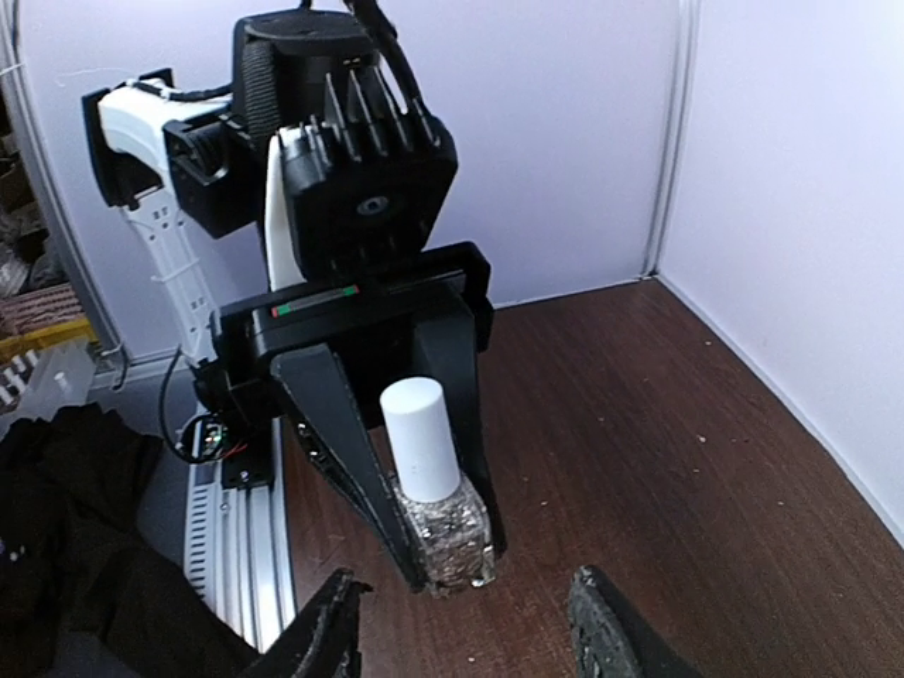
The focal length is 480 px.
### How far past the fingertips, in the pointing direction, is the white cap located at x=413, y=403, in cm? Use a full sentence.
For the fingertips to be even with the white cap located at x=413, y=403, the arm must advance 3.5 cm.

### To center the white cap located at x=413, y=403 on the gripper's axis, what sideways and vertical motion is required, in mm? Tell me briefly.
Move 13 mm left and 27 mm up.

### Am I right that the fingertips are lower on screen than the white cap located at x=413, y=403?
Yes.

